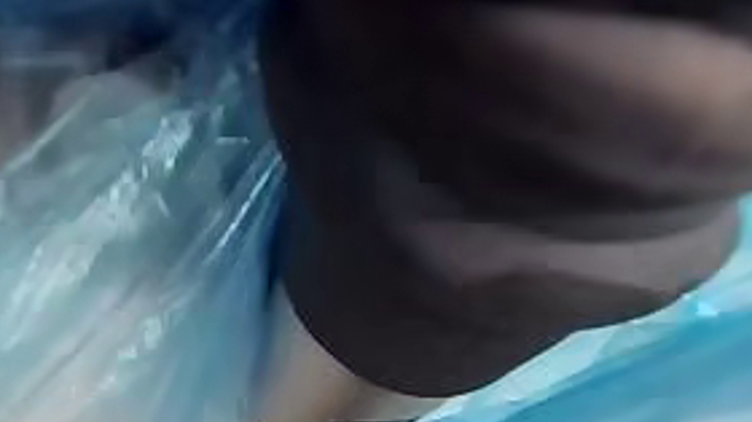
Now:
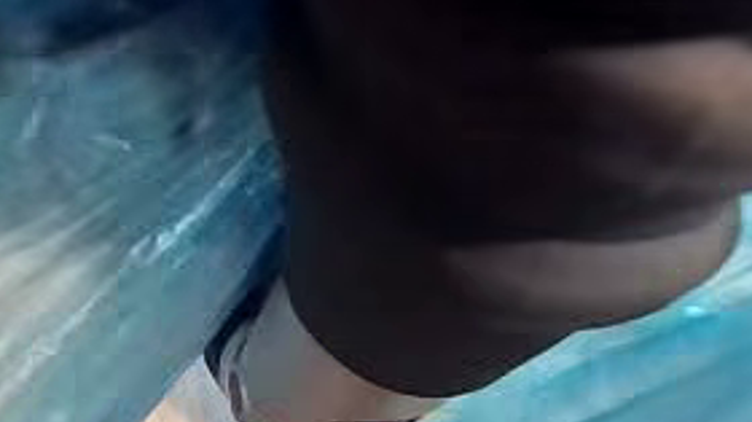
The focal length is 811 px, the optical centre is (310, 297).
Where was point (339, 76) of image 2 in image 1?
on the gripper
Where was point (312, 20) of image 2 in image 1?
on the gripper
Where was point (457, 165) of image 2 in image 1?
on the gripper
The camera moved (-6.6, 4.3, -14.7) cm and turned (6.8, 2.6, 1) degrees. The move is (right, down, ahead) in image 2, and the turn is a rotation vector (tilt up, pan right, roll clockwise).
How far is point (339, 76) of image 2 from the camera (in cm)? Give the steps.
Match in image 1: it moves with the camera, so can't triangulate
Depth ≈ 7.7 cm
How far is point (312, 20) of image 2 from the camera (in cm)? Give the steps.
Match in image 1: it moves with the camera, so can't triangulate
Depth ≈ 8.5 cm
